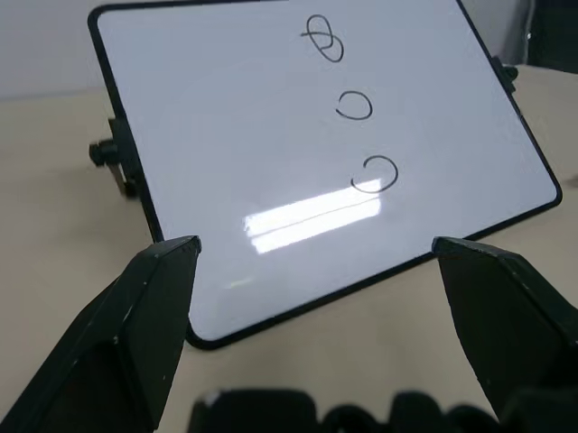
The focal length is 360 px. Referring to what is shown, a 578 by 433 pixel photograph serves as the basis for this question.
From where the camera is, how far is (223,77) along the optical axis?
224 millimetres

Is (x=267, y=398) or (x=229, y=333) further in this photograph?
(x=229, y=333)

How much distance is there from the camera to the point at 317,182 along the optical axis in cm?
22.0

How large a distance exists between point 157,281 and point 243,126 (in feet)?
0.529

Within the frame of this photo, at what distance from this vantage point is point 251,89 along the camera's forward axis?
226 mm

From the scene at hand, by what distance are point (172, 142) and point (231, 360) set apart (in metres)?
0.122

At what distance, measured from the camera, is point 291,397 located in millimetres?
54

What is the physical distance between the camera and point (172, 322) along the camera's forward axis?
0.263ft

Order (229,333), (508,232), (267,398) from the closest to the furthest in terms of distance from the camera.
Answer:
(267,398)
(229,333)
(508,232)

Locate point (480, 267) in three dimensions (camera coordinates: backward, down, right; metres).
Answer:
(-0.081, 0.011, 0.044)

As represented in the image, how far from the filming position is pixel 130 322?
6.0 cm

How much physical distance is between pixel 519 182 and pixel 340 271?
16.6cm

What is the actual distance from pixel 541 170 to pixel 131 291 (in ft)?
1.029

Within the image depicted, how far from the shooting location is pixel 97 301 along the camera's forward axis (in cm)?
6.6

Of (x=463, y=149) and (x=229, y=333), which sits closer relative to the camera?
(x=229, y=333)

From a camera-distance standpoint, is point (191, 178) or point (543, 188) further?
point (543, 188)

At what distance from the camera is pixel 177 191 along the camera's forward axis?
19.4 centimetres

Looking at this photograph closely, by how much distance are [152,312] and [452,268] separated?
7.5 cm

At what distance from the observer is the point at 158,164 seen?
0.641ft

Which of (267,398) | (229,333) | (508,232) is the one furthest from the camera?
(508,232)

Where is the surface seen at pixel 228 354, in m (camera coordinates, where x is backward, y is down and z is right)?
(-0.180, 0.069, -0.030)

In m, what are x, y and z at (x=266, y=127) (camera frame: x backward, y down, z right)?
(-0.221, -0.056, -0.014)

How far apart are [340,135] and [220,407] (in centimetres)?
20.4
